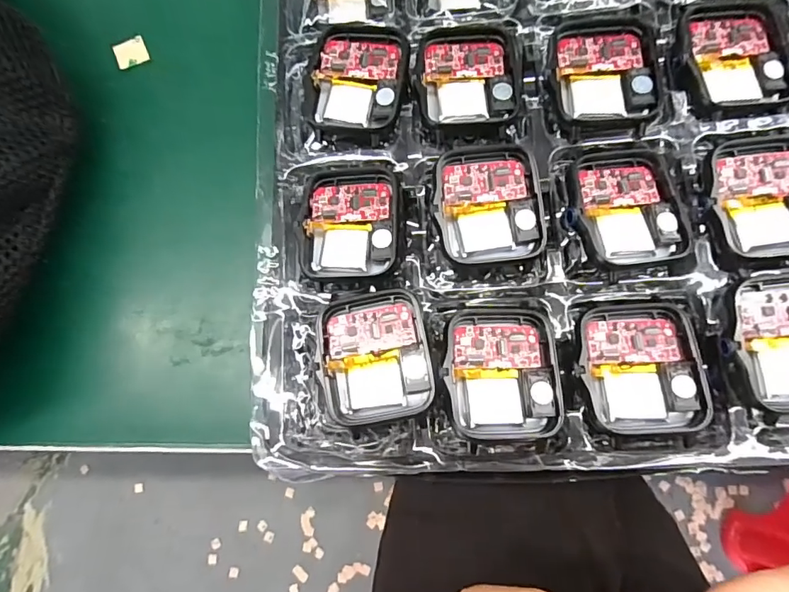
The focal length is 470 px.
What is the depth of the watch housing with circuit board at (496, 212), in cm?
17.1
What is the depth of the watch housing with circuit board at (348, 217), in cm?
17.5
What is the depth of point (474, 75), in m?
0.176
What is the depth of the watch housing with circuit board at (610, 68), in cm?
17.7
